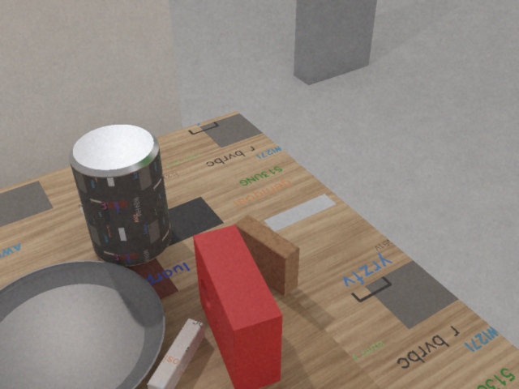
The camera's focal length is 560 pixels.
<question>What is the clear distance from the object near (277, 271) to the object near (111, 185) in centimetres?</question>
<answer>6.6</answer>
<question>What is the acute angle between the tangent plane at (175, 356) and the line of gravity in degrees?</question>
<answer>90</answer>
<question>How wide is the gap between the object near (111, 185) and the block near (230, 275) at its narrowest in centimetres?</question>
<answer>6.6</answer>
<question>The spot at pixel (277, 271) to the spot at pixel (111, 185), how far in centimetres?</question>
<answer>15.2</answer>
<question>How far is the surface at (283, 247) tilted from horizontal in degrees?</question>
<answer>0</answer>
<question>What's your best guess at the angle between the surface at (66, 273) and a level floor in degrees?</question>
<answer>32</answer>
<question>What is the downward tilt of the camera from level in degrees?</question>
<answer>39</answer>
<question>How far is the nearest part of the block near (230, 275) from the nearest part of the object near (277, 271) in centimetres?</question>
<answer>2.2</answer>
